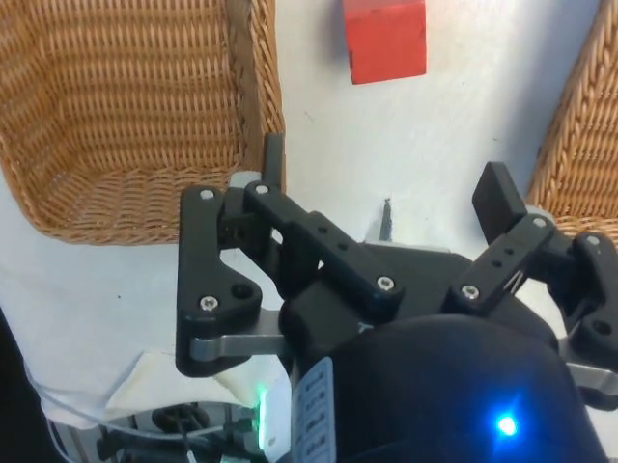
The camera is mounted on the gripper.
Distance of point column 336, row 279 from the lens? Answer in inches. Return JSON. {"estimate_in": 5.8}
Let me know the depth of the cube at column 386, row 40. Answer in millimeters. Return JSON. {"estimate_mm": 361}
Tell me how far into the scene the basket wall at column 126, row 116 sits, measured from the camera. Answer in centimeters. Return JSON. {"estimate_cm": 43.9}
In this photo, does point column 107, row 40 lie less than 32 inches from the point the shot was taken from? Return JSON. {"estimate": true}
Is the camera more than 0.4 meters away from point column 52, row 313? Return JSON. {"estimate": true}
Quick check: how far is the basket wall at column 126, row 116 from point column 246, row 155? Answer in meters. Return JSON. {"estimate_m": 0.093}
